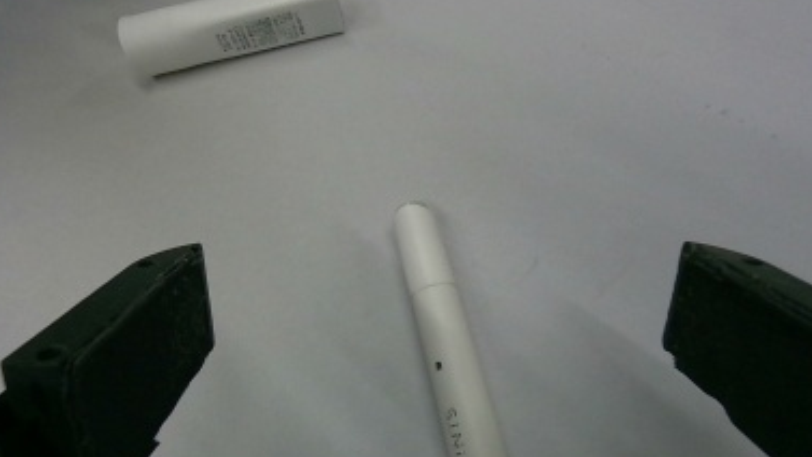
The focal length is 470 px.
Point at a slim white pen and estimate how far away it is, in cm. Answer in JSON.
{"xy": [468, 412], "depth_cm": 10.3}
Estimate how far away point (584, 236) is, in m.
0.13
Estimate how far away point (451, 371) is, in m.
0.11
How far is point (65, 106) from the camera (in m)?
0.20
